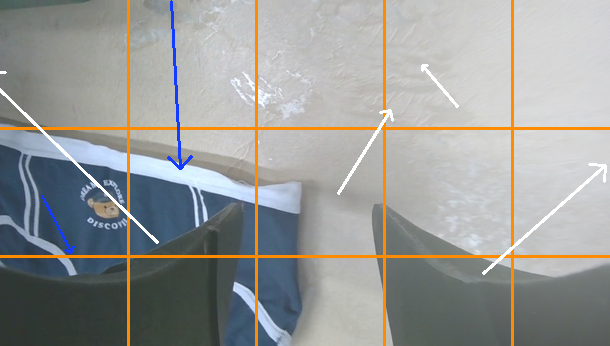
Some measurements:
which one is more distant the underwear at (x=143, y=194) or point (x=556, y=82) Farther: the underwear at (x=143, y=194)
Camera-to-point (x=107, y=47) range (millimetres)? It's roughly 191 mm from the lens.
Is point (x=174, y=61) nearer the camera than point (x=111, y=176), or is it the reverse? Point (x=174, y=61) is closer.
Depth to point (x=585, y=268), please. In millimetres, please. About 155 mm.
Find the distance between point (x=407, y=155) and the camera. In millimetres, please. That's 162 mm.
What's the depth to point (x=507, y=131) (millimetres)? Looks like 147 mm.
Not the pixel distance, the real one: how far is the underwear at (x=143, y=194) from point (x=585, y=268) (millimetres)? Estimated: 259 mm.
